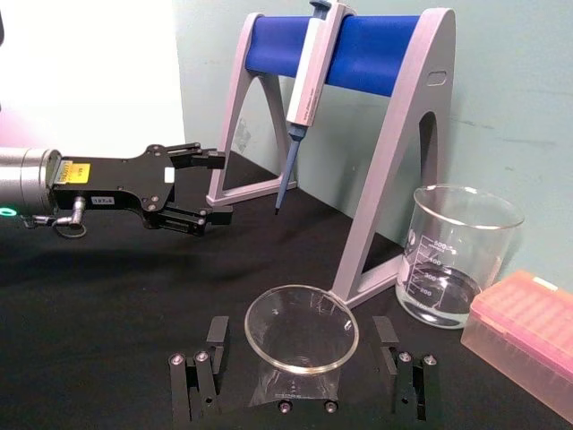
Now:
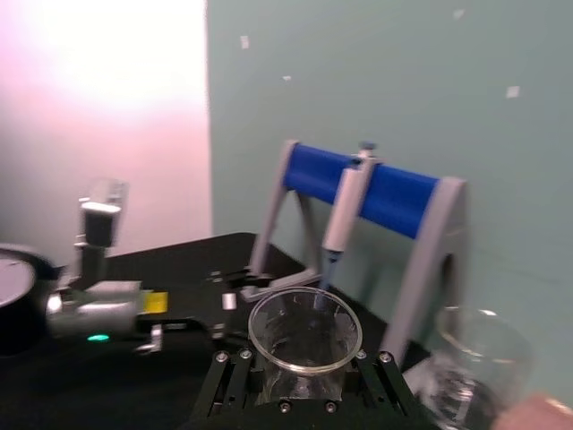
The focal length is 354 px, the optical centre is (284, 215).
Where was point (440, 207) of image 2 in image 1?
[421, 46]
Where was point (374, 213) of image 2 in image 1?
[344, 76]
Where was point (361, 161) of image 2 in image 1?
[327, 7]
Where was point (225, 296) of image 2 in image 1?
[164, 170]
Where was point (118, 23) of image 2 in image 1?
out of view
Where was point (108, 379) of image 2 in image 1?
[42, 277]
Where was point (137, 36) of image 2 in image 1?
out of view
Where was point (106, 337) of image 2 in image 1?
[15, 212]
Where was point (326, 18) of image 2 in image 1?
out of view
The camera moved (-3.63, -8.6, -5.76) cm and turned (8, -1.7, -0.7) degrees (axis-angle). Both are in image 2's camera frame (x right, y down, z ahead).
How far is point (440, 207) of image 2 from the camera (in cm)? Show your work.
In image 1: (421, 46)
Lens distortion: small
With the camera's turn undone = (421, 46) rotated by (-8, 1.7, 0.7) degrees = (427, 103)
Shift in y = 103 - 207 = -104 px
Pixels from centre = 103 - 215 = -112 px
Depth = (focal length × move down - pixels from centre × move ahead) / shift = (354 × (-8.6) - (-112) × (-5.76)) / (-104) = (-3044.4 - 645.12) / (-104) = -3689.52 / (-104) = 35.5 cm
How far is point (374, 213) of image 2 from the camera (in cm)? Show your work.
In image 1: (344, 76)
Lens distortion: small
With the camera's turn undone = (344, 76) rotated by (-8, 1.7, 0.7) degrees = (353, 131)
Shift in y = 131 - 213 = -82 px
Pixels from centre = 131 - 215 = -84 px
Depth = (focal length × move down - pixels from centre × move ahead) / shift = (354 × (-8.6) - (-84) × (-5.76)) / (-82) = (-3044.4 - 483.84) / (-82) = -3528.24 / (-82) = 43.0 cm
